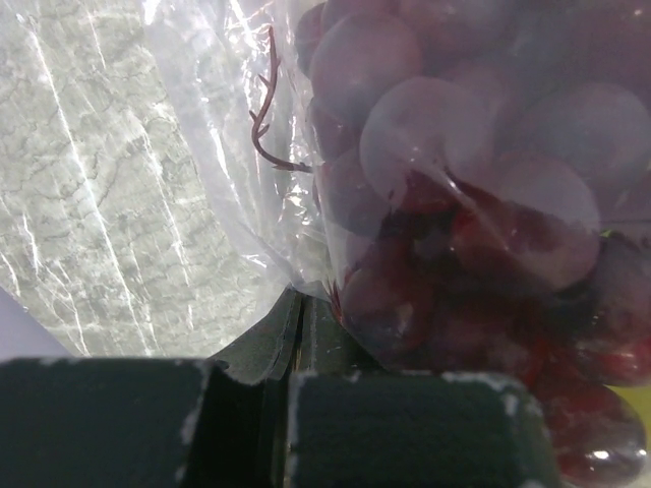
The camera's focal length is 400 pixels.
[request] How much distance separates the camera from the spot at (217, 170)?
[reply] 157 mm.
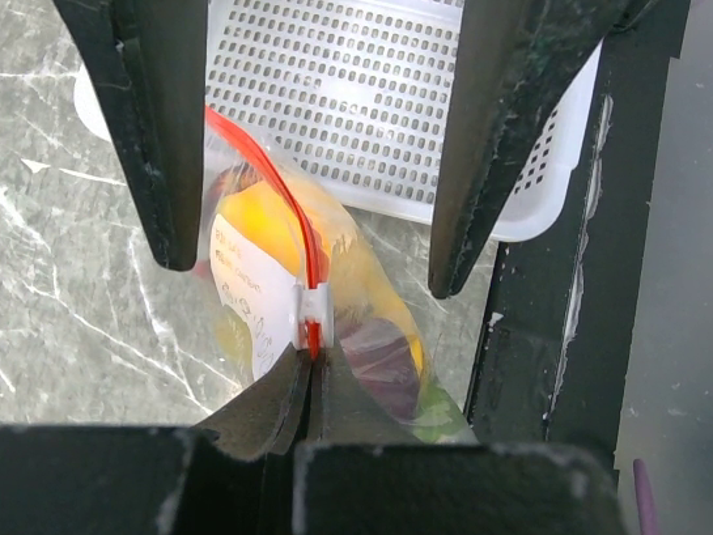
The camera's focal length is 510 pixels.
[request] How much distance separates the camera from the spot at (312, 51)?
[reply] 477 mm.
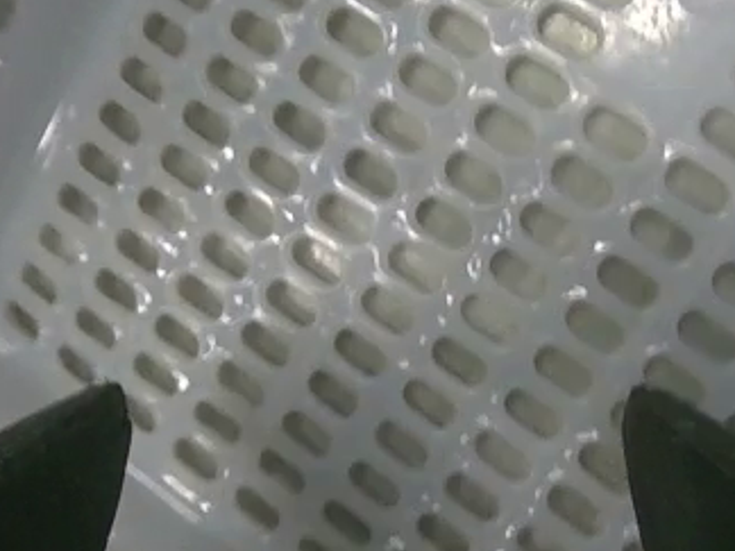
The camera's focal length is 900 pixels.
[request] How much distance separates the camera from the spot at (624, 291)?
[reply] 154 mm.
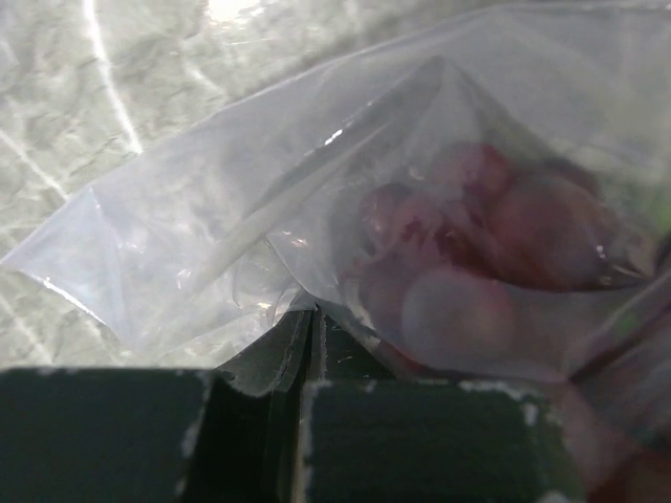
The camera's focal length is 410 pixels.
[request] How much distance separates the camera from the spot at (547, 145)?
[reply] 110 mm.
